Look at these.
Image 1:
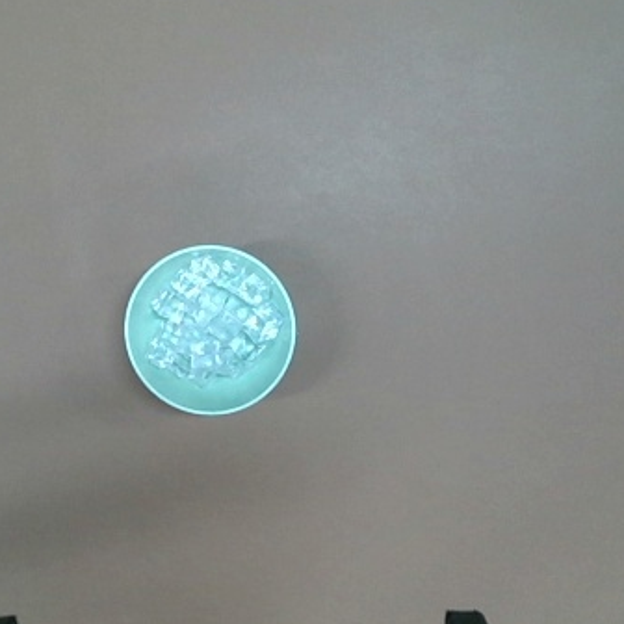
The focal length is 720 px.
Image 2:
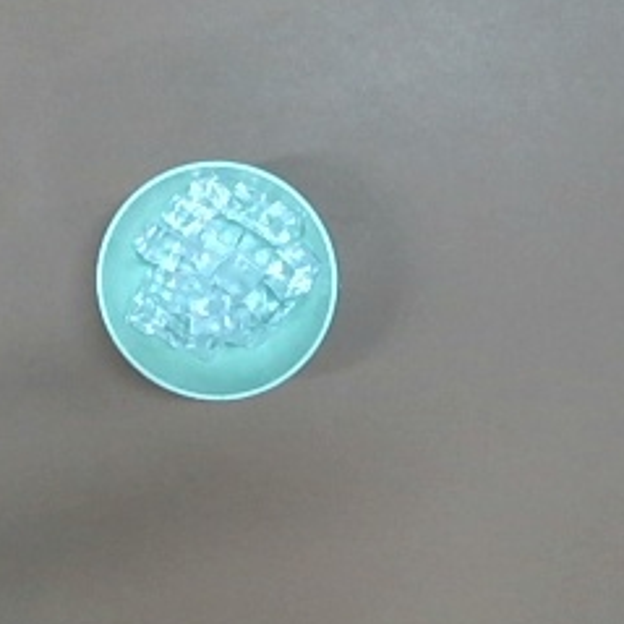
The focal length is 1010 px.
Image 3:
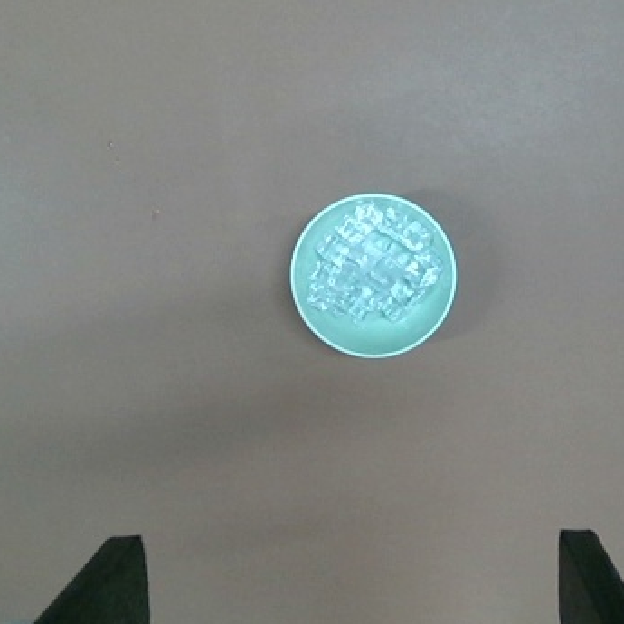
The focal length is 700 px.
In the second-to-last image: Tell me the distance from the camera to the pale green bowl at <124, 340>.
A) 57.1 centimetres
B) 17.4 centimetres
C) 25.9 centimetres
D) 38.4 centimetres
A)
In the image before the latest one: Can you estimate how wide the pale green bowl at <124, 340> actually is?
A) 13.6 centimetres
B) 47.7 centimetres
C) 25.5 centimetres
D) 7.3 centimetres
A)
